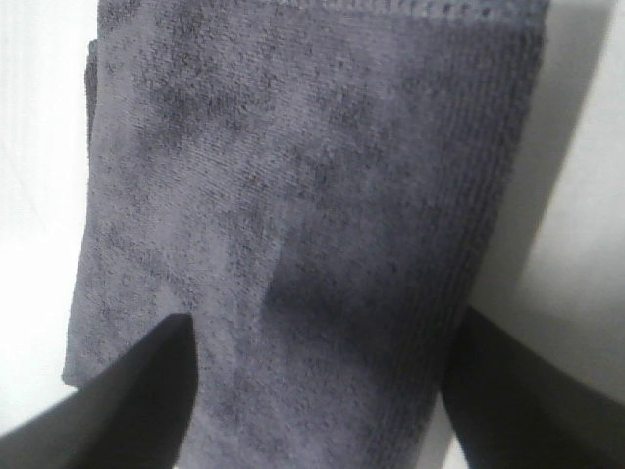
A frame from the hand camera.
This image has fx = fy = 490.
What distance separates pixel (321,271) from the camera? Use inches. Close to 4.8 inches.
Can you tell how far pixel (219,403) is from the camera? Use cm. Approximately 15.2 centimetres.
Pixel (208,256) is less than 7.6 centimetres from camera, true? No
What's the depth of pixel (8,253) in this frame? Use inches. 11.7 inches, roughly.
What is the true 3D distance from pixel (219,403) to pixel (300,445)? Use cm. roughly 3.2 centimetres
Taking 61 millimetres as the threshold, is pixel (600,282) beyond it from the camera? Yes
